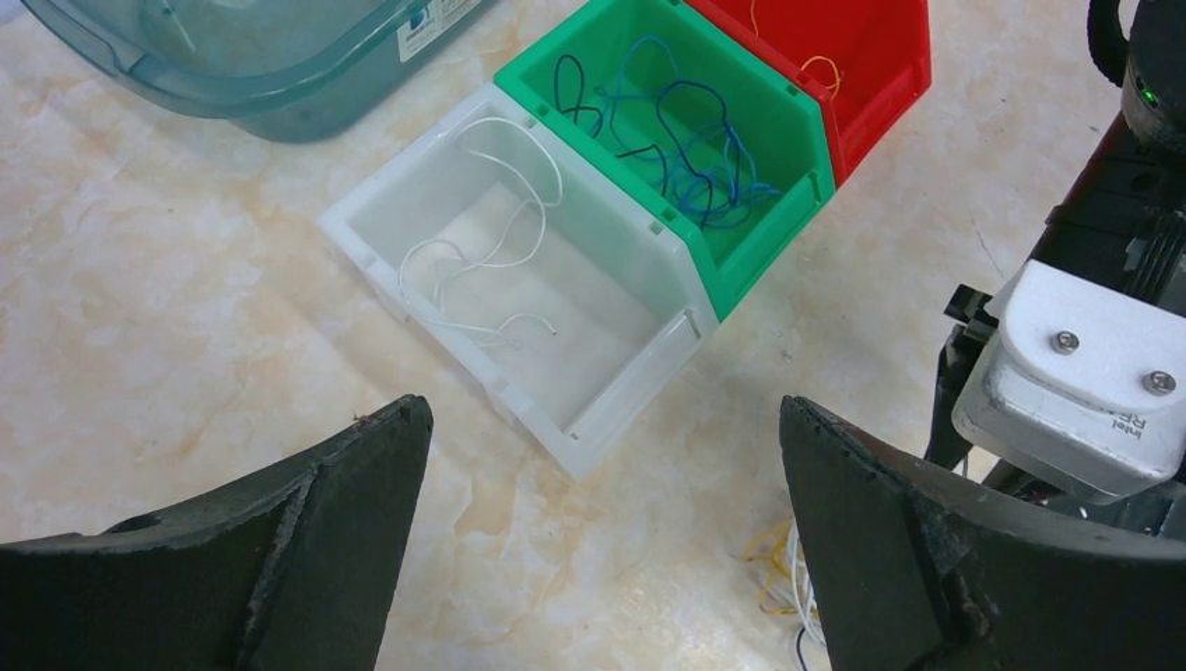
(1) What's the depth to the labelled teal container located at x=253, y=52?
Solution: 41.0 cm
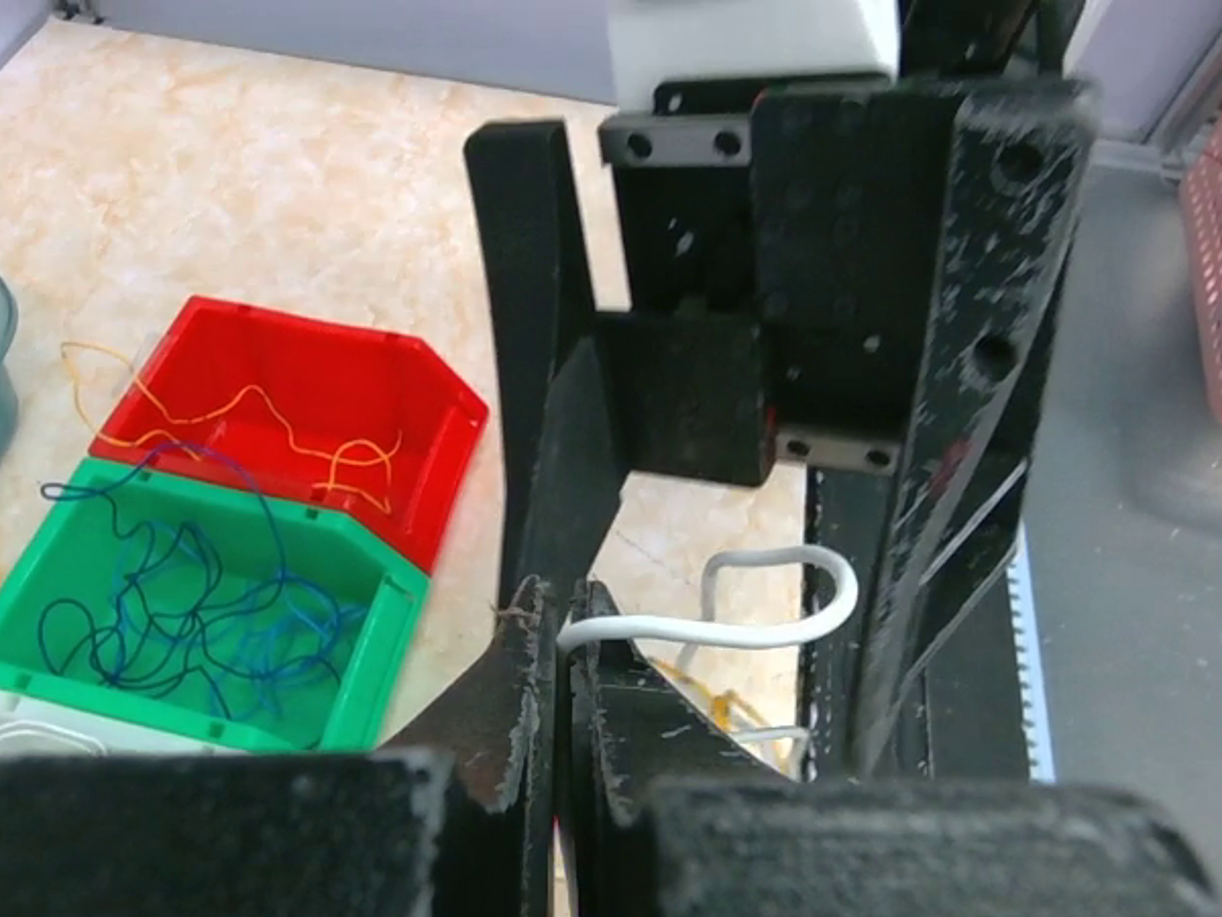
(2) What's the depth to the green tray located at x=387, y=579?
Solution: 45.0 cm
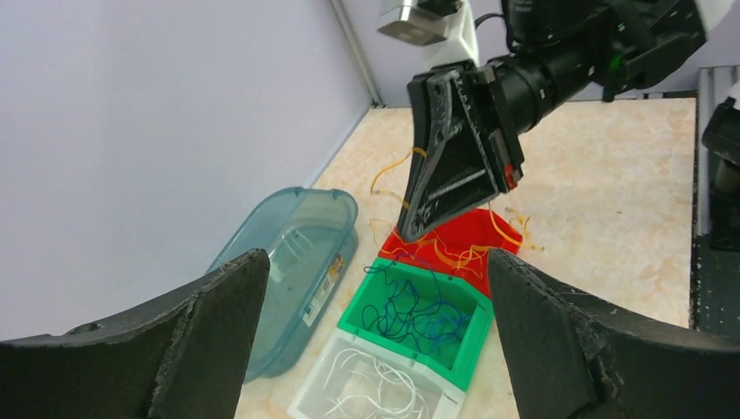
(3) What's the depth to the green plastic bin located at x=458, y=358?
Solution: 46.3 cm
